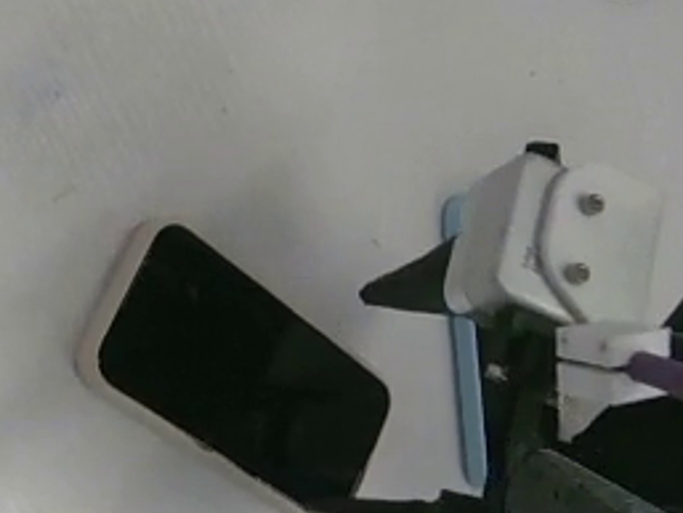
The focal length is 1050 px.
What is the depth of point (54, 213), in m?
0.383
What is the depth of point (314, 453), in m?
0.446
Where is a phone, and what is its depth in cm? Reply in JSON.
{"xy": [192, 346], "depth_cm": 40.9}
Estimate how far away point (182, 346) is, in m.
0.405
